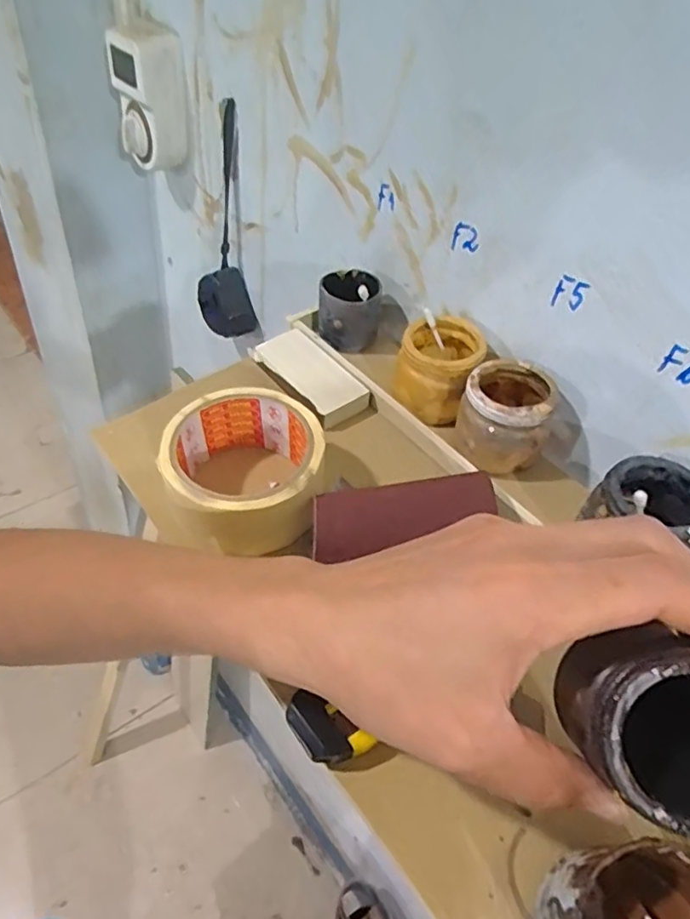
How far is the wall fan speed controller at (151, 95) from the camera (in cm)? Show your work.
Edges: (140, 19), (158, 171)
Real size: about 15.6 cm
Size in pixels = sqrt((158 - 140)^2 + (171 - 19)^2) = 153 px
Focal length: about 600 px
Distance from the camera = focal length * real size / size in pixels = 600 * 15.6 / 153 = 61.2 cm
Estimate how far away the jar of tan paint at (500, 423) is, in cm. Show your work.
Edges: (503, 358), (503, 475)
Real size: about 7.5 cm
Size in pixels = 475 - 358 = 117 px
Distance from the camera = focal length * real size / size in pixels = 600 * 7.5 / 117 = 38.5 cm
